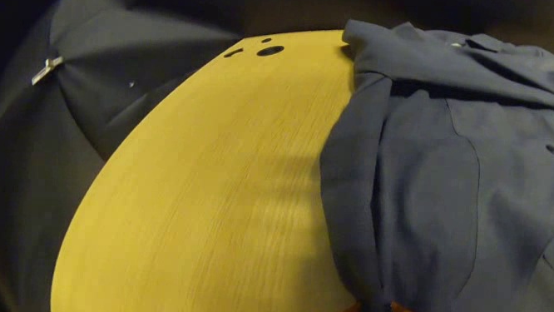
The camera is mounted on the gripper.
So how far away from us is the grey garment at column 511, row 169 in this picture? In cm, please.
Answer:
15.6
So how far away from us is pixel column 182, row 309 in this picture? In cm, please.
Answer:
16.2
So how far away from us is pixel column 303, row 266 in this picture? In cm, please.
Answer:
16.3
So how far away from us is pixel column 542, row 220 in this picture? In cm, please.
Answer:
11.0
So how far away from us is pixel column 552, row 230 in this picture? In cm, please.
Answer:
10.0
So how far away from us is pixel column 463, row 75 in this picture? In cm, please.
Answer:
25.0
